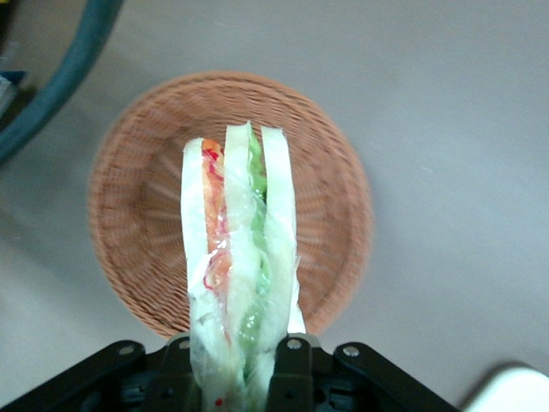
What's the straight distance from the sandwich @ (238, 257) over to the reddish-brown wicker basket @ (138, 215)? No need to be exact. 295 mm
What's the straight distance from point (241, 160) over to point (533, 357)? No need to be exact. 405 mm
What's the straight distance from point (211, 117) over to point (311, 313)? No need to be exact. 230 mm
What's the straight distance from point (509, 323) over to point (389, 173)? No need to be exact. 209 mm
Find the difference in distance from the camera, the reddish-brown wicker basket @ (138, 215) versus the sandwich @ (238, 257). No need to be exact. 256 mm
